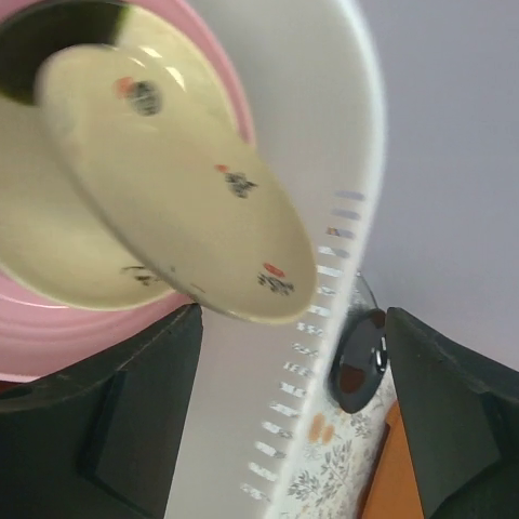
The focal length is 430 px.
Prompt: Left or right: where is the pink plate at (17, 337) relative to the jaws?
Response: Left.

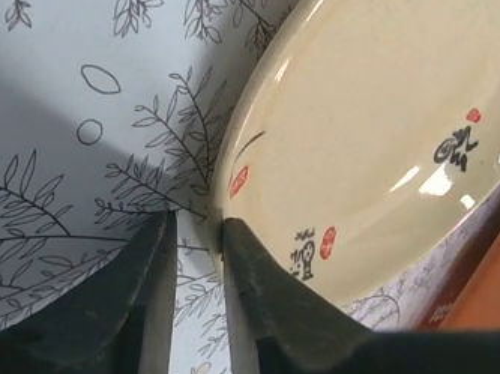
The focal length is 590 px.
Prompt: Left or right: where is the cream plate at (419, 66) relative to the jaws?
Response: Right.

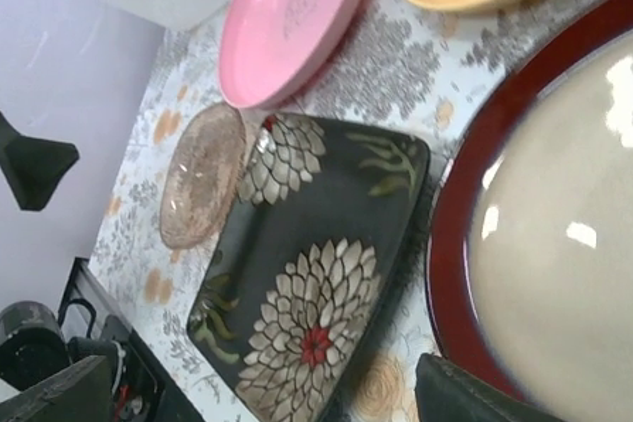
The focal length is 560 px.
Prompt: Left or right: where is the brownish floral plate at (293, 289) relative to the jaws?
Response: Right.

